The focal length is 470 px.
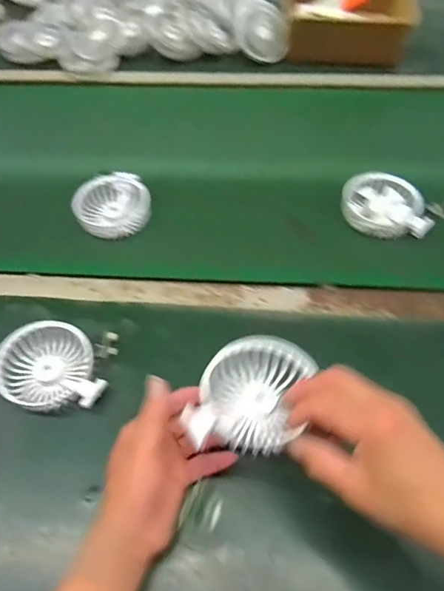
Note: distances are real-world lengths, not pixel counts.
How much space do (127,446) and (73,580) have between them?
98mm

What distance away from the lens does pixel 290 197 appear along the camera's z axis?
24.46 inches

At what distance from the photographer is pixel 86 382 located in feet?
1.480

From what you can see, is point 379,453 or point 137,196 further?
point 137,196

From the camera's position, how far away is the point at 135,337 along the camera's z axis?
501 mm

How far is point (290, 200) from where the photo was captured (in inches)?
24.40

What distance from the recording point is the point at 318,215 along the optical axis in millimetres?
616

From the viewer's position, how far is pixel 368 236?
0.594 metres

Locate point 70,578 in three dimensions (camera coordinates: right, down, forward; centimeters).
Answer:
(-10.8, 20.3, 32.8)

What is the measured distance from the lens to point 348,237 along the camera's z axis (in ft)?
1.986

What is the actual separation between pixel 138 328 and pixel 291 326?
6.52 inches

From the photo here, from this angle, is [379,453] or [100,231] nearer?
[379,453]

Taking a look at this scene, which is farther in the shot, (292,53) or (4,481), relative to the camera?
(292,53)

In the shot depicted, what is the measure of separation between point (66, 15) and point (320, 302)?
0.726 m

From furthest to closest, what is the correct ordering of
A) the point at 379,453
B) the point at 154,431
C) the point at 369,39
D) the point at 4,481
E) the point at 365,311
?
1. the point at 369,39
2. the point at 365,311
3. the point at 4,481
4. the point at 154,431
5. the point at 379,453

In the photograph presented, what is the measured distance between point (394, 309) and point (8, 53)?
758 millimetres

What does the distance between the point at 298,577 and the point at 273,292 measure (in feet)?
0.940

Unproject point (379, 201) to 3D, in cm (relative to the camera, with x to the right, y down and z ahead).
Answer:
(20.3, -12.0, 61.1)

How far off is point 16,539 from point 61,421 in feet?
0.345

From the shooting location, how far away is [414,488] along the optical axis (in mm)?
282

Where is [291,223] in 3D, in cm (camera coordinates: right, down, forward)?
(9.0, -9.4, 61.4)

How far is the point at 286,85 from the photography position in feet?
2.560

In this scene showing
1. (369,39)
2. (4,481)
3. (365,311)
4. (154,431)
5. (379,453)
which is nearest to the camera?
(379,453)
